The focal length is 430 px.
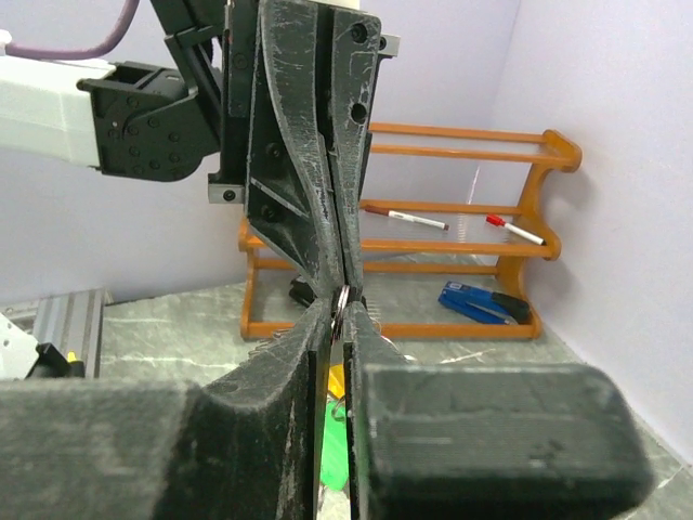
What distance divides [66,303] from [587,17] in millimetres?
918

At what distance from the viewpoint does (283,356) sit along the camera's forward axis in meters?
0.093

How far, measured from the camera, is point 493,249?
65.2 cm

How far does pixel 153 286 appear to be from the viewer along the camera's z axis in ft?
2.489

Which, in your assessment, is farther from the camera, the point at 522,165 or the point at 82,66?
the point at 522,165

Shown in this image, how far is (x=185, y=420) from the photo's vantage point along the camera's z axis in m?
0.032

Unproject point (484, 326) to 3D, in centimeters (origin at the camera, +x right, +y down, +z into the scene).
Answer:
(21.5, 11.5, 70.5)

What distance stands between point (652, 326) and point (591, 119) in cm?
31.3

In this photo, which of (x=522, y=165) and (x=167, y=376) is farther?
(x=522, y=165)

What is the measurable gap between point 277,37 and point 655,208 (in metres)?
0.591

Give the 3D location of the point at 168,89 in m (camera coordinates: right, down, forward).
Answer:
(-0.111, -0.100, 0.252)

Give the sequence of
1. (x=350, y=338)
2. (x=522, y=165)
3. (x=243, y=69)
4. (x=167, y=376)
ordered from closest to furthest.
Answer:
(x=350, y=338) < (x=243, y=69) < (x=167, y=376) < (x=522, y=165)

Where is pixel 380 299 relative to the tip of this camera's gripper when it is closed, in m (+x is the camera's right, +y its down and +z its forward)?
(0.050, 0.061, 0.628)

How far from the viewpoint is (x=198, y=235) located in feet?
2.417

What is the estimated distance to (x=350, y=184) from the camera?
0.562 ft

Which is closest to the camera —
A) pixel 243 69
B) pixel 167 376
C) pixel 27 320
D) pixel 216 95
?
pixel 243 69

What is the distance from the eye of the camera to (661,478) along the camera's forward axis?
1.796ft

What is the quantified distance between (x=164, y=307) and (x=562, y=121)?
0.722 metres

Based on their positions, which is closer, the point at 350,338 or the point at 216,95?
the point at 350,338

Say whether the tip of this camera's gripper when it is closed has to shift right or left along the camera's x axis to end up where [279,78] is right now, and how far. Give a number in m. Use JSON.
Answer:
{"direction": "left", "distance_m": 0.027}

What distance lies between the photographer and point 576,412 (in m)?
0.033

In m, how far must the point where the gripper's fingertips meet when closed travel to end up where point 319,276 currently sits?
0.020

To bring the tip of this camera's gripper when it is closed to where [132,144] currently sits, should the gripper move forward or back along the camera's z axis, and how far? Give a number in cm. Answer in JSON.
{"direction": "forward", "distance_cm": 11.0}

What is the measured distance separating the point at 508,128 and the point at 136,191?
25.81 inches

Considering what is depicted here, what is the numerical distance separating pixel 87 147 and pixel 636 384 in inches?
29.20

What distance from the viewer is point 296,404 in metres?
0.062

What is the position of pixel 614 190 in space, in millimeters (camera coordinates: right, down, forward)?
(381, -98, 618)
